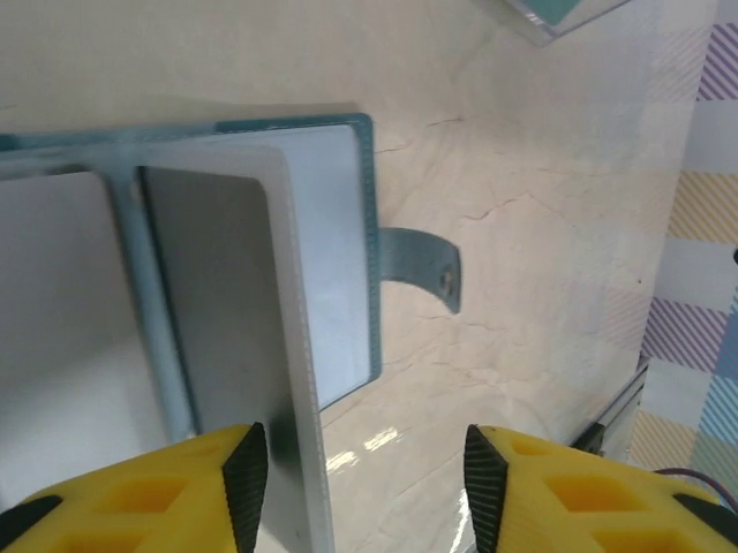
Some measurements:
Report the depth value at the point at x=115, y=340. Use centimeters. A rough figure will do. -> Around 11cm.
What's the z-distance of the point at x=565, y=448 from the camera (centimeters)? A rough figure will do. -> Around 8cm.
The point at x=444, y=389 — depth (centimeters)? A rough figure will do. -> Around 24cm.
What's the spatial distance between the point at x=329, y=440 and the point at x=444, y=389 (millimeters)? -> Around 82mm.
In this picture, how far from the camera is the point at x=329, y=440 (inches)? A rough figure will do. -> Around 7in.
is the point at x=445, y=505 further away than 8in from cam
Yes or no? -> Yes.
